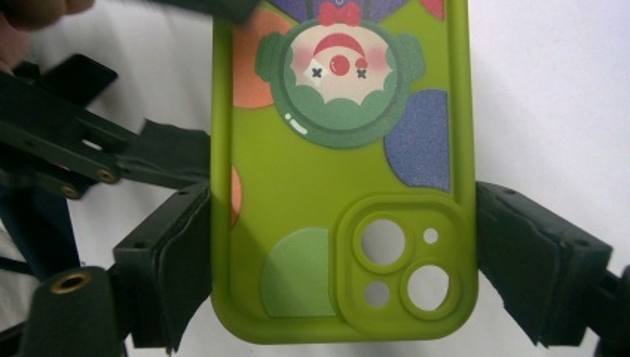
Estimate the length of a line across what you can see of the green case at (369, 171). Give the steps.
Physical size ≈ 6.5 cm
Edges: (211, 171), (473, 171)
Size in the image = 473 − 211 = 262 px
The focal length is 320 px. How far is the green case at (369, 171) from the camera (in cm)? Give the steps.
Depth = focal length × physical size ÷ size in the image = 320 × 6.5 ÷ 262 = 7.9 cm
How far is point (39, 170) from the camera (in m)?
0.119
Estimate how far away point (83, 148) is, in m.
0.109
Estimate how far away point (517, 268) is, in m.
0.069
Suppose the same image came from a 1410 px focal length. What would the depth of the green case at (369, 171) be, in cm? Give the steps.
Depth = focal length × physical size ÷ size in the image = 1410 × 6.5 ÷ 262 = 35.0 cm
